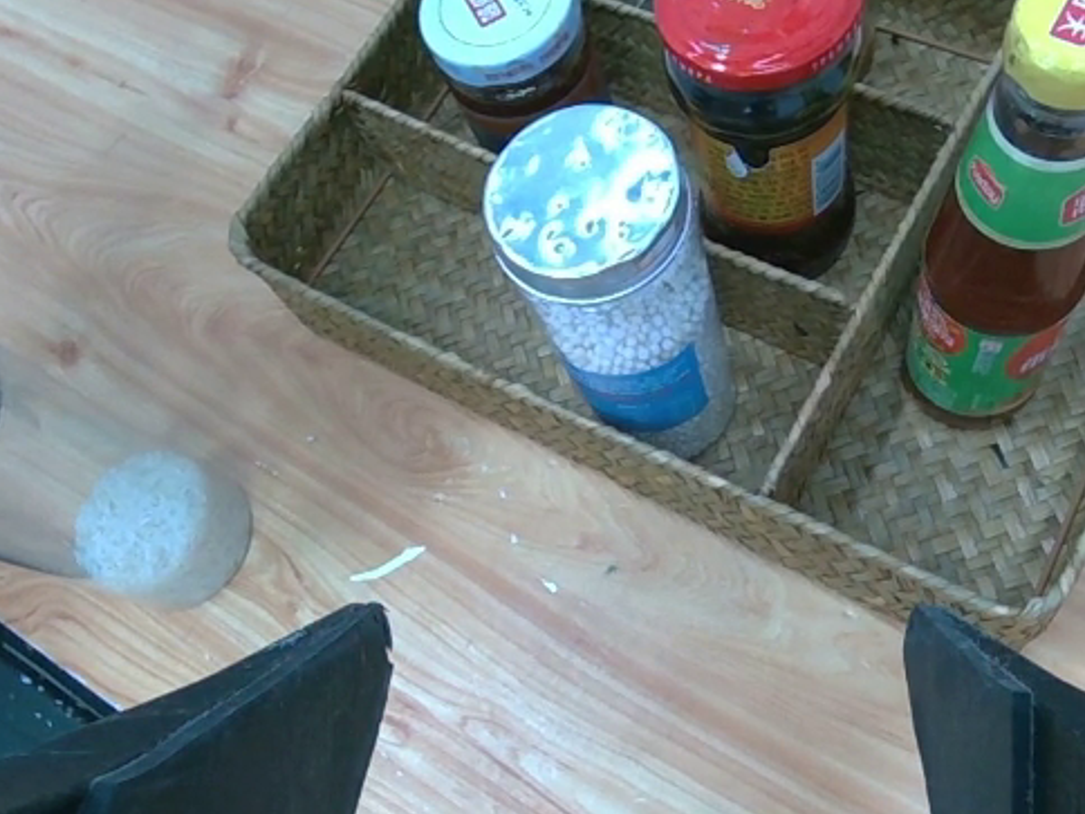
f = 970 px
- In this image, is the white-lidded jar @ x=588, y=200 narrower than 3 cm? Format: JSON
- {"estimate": false}
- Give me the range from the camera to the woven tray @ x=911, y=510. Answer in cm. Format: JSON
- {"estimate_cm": 37.9}
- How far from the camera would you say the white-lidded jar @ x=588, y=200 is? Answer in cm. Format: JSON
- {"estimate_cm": 26.3}
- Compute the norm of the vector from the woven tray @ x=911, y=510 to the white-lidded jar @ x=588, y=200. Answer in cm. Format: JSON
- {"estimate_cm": 18.5}
